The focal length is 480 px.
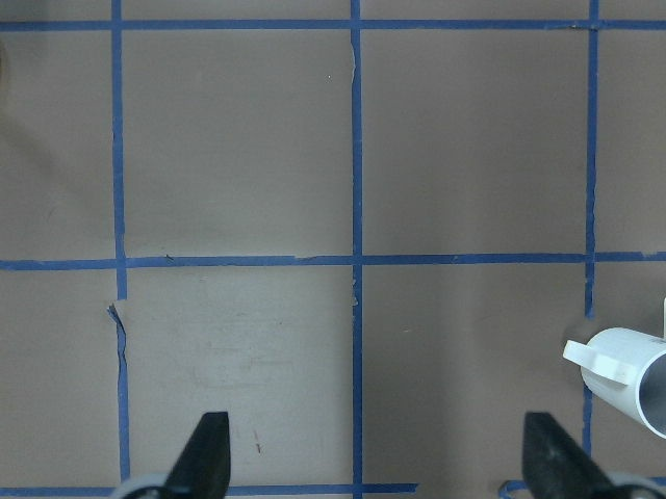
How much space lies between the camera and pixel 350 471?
1.631ft

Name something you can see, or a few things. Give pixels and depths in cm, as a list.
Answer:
- cup (630, 373): 40.8 cm

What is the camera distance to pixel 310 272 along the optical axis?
1.605 feet

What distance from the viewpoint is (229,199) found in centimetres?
48.5

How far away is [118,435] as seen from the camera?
491mm

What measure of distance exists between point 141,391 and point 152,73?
321mm

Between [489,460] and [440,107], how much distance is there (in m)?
0.367

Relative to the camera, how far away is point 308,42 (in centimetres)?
48.1

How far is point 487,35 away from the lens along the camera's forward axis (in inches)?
19.07

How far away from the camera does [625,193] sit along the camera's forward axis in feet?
1.619

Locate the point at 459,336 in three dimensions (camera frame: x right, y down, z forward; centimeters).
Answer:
(12.5, 9.0, 49.5)

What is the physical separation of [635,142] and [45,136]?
0.597 metres

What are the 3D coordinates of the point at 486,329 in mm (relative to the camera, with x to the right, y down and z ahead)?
(153, 83, 495)

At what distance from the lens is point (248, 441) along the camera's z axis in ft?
1.620

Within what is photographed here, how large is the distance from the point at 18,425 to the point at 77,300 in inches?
5.63
